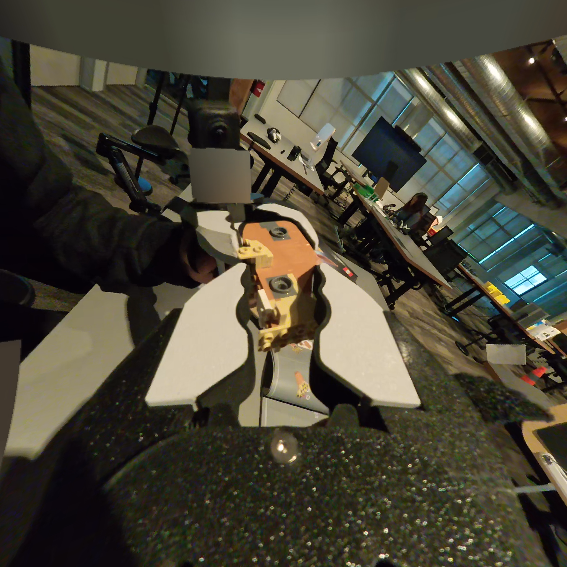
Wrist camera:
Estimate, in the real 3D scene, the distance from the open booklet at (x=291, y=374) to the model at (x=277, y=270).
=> Roughly 0.27 m.
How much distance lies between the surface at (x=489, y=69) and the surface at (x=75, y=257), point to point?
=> Roughly 5.62 m.
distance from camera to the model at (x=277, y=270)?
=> Roughly 0.13 m.
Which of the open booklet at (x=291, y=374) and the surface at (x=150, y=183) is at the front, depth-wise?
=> The open booklet at (x=291, y=374).
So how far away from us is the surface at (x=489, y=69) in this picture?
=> Roughly 3.54 m.
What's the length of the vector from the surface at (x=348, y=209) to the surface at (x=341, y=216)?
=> Roughly 0.17 m.
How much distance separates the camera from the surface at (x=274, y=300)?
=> Roughly 0.12 m.
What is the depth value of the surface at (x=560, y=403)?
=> Roughly 4.79 m.
